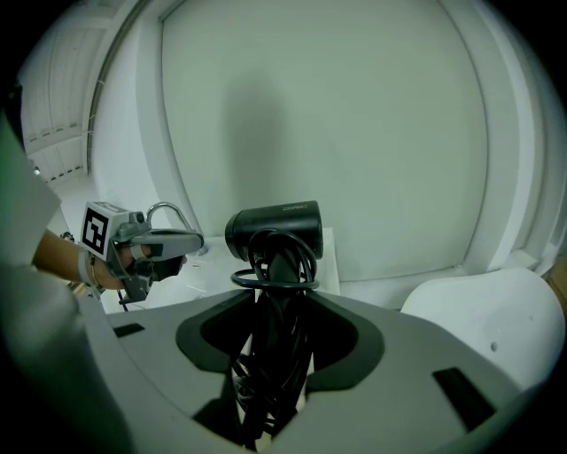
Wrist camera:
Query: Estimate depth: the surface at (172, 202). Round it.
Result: 24 inches
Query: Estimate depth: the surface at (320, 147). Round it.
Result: 16 inches
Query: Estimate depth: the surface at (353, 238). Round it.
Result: 21 inches
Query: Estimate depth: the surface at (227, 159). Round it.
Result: 20 inches
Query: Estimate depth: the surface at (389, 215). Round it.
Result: 17 inches
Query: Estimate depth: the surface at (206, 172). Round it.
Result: 22 inches
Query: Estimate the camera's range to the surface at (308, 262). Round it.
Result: 4 inches
